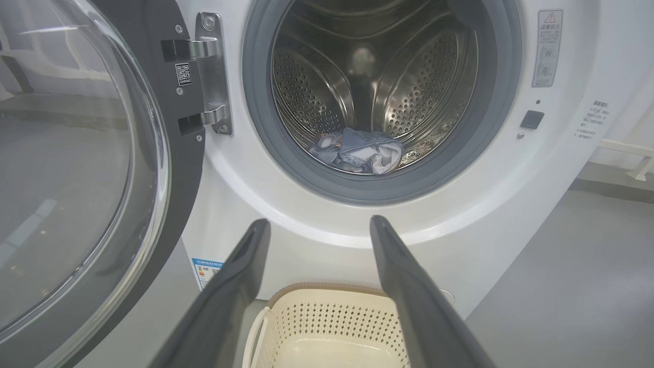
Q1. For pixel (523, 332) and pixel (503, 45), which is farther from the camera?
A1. pixel (523, 332)

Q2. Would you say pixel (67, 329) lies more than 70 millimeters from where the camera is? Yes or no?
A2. yes

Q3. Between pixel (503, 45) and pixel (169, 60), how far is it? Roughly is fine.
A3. approx. 333 millimeters

